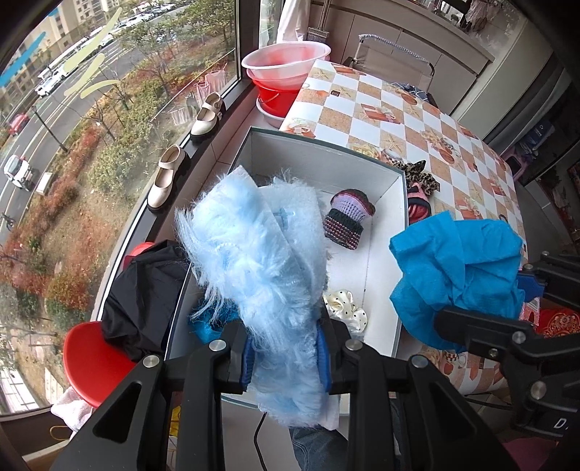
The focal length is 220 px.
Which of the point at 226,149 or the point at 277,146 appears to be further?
the point at 226,149

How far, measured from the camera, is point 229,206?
0.08 meters

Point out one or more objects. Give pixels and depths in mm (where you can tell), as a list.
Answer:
- white box (394, 232)
- fluffy light-blue cloth (261, 261): 80 mm

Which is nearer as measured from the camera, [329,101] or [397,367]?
[397,367]

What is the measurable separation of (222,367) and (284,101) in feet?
3.49

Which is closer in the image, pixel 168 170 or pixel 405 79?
pixel 168 170

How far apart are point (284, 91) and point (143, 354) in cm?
105.6

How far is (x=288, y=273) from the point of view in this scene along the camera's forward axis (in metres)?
0.08

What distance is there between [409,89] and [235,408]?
1.52 metres

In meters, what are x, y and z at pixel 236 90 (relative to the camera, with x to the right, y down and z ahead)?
(-0.249, -0.809, 0.922)

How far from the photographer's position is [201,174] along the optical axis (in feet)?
2.89

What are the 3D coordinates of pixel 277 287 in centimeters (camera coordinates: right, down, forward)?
(-0.3, 1.5, 8.2)

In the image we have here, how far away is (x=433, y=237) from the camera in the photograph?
0.09 m

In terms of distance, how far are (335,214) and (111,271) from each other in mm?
757

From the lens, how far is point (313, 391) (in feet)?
0.29

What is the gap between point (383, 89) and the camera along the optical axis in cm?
45.5

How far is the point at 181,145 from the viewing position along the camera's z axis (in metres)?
0.77

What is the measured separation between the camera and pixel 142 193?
0.71 metres
